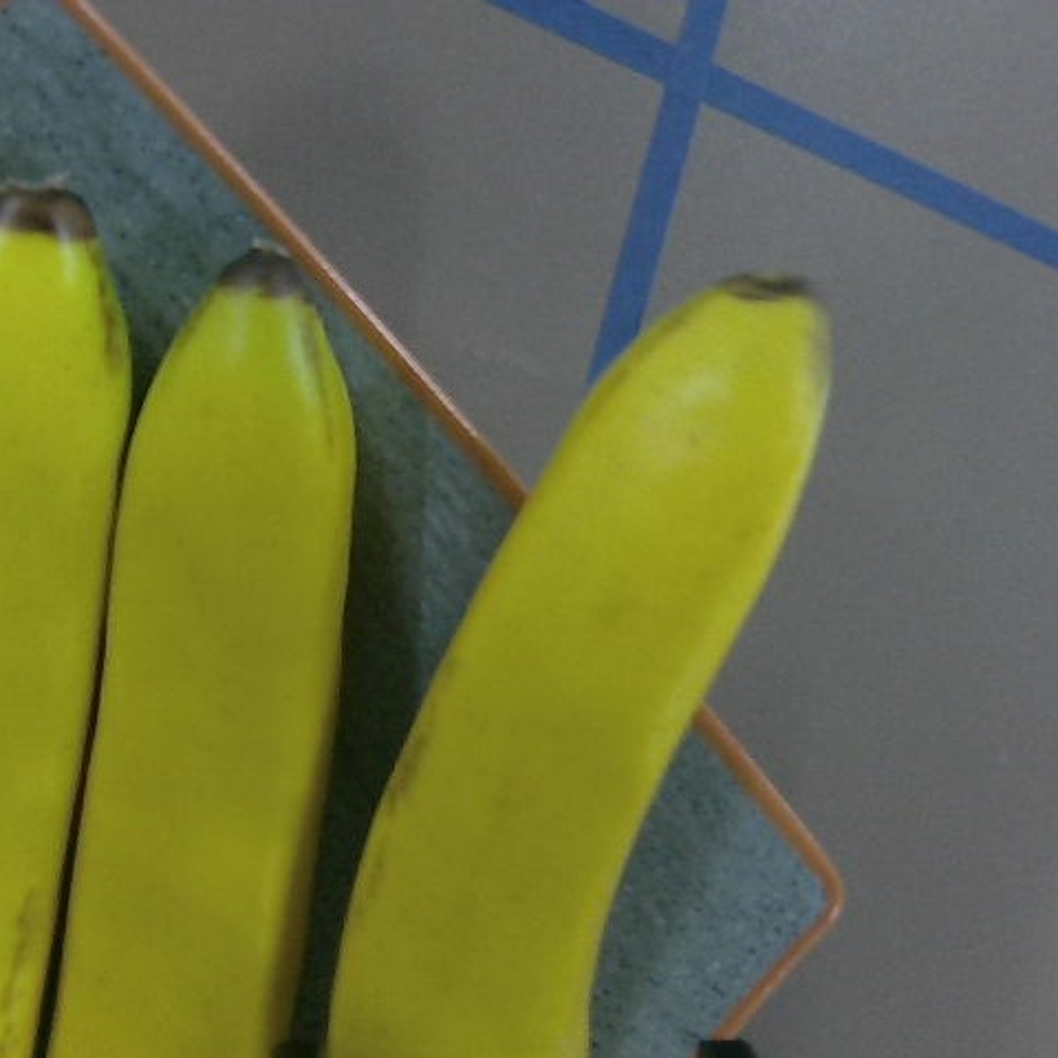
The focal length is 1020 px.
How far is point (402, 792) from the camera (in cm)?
13.7
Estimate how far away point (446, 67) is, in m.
0.233
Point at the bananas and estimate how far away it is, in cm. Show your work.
Location: (210, 704)
Opposite edges: (107, 650), (339, 680)
Span in the image = √((339 - 107)² + (680 - 650)²) = 234 px
True span ≈ 3.4 cm
Depth = focal length × true span / span in the image = 1020 × 3.4 / 234 = 14.8 cm
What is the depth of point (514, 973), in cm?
13.4
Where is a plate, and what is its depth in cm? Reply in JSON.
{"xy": [406, 532], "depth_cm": 17.6}
